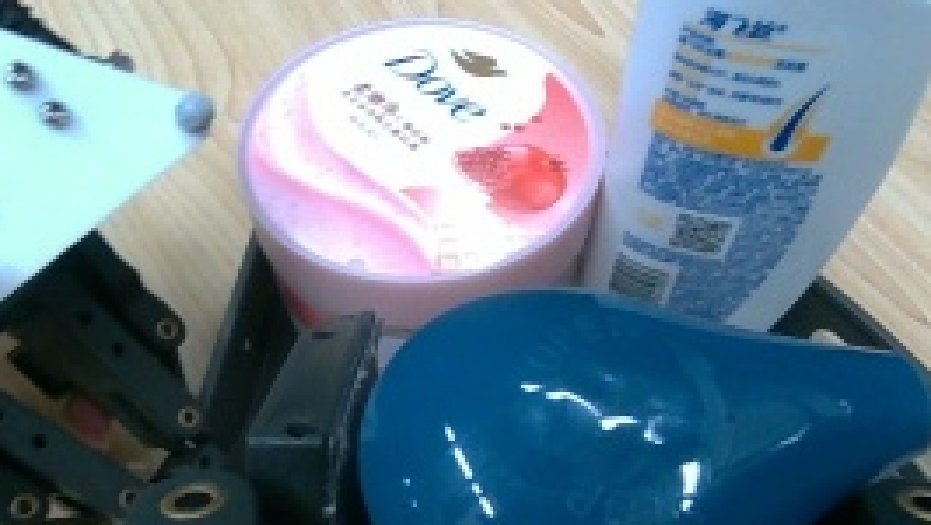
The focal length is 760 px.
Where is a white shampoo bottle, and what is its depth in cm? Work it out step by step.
Location: (775, 117)
Edges: (623, 74), (904, 134)
Size in pixels = sqrt((904 - 623)^2 + (134 - 74)^2) = 287 px
Real size: about 5.6 cm
Depth = focal length * real size / size in pixels = 760 * 5.6 / 287 = 14.8 cm
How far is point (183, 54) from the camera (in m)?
0.331
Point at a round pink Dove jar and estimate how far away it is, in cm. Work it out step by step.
Location: (428, 148)
Edges: (254, 219), (596, 115)
Size in pixels = sqrt((596 - 254)^2 + (219 - 115)^2) = 357 px
Real size: about 9.3 cm
Depth = focal length * real size / size in pixels = 760 * 9.3 / 357 = 19.8 cm
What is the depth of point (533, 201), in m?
0.185
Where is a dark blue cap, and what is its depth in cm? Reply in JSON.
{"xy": [610, 463], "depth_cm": 6.5}
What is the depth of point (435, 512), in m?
0.067
